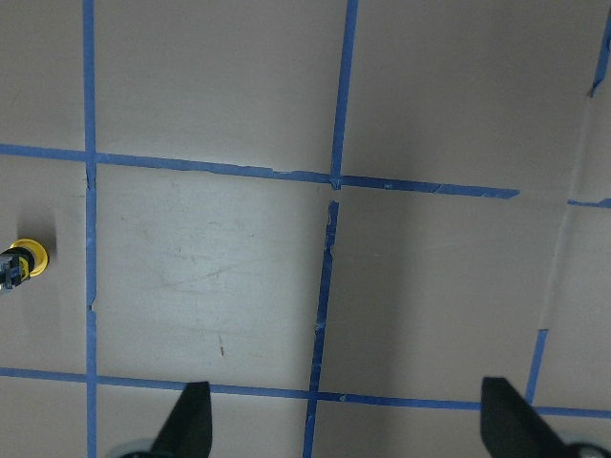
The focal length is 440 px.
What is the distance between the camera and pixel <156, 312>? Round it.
0.47 meters

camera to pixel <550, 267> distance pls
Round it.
0.46 meters

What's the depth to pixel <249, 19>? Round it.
0.41 meters

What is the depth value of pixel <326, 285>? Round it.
0.46 meters

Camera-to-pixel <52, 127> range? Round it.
0.42 meters

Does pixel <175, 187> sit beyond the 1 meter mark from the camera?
No

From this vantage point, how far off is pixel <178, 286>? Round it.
0.46 meters

